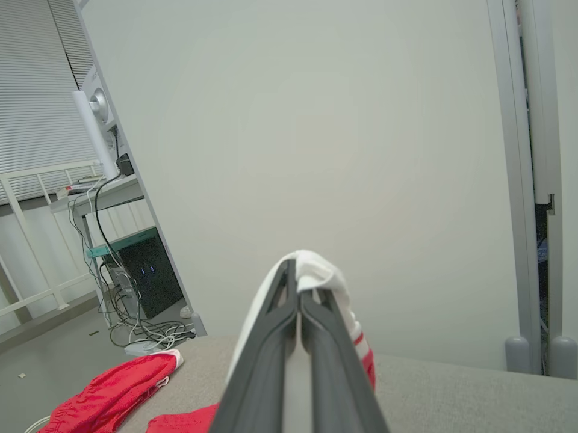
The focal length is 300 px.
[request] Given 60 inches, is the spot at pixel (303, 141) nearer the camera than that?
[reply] Yes
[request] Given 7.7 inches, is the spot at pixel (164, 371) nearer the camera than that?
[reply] No
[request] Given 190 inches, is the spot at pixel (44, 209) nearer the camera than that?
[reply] Yes
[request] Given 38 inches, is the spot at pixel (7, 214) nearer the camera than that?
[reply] No
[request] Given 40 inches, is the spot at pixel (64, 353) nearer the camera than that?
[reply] No
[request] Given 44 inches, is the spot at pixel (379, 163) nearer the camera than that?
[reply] Yes
